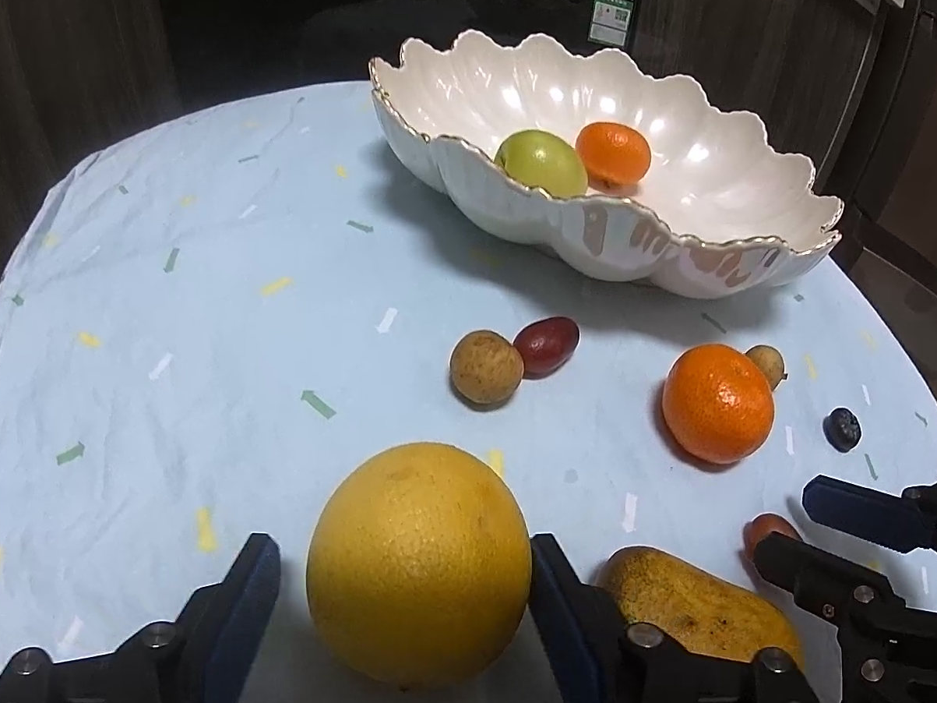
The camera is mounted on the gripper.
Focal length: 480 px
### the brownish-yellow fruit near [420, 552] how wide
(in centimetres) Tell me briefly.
Approximately 4.8 centimeters.

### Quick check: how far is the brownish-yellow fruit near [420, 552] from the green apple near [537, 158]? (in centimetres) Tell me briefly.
Just about 18.4 centimeters.

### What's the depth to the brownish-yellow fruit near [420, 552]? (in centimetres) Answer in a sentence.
The depth is 8.9 centimeters.

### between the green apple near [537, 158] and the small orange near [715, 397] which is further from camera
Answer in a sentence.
That's the green apple.

